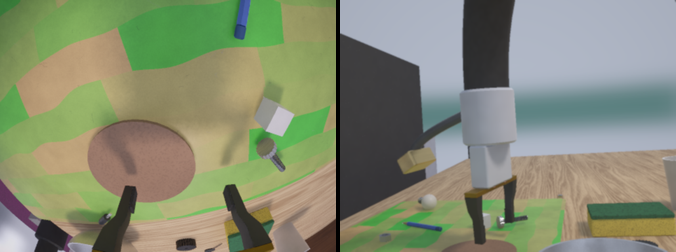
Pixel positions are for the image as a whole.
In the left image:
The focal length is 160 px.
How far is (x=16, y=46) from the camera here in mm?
81

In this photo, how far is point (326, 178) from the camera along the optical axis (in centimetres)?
18.1

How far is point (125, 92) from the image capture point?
108 millimetres

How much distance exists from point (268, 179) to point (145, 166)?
14.4 cm

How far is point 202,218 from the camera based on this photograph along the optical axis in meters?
0.191

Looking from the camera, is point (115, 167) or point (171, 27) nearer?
point (171, 27)

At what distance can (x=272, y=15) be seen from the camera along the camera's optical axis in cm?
8.0

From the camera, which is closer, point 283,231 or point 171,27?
point 171,27

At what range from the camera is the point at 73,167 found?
142mm

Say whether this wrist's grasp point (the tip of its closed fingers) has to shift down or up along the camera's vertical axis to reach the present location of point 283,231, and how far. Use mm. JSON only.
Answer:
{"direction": "down", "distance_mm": 182}

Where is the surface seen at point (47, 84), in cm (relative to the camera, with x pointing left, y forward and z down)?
(9.6, 10.1, -3.3)

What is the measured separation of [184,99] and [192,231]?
0.211 meters

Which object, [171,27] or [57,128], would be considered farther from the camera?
[57,128]

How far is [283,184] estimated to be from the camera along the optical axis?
168 millimetres

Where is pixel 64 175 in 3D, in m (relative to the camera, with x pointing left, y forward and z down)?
(0.115, 0.148, 0.055)

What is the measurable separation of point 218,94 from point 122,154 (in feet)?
0.290

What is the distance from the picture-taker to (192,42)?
0.303 ft

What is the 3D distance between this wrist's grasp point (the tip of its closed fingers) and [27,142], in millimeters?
168

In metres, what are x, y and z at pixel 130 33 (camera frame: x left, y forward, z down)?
(0.024, 0.089, -0.058)

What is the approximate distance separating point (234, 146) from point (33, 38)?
0.191 m

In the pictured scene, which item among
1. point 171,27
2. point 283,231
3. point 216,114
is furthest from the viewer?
point 283,231

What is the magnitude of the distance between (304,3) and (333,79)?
86mm

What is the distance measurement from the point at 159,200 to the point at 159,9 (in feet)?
0.560

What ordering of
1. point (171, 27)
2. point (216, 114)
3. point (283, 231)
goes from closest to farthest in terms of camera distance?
1. point (171, 27)
2. point (216, 114)
3. point (283, 231)

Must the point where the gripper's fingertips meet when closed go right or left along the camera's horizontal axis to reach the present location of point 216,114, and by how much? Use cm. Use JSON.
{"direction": "right", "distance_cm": 2.6}

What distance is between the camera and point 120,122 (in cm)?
11.6

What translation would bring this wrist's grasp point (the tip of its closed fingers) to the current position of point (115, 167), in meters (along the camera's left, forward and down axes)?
(0.058, 0.007, -0.019)
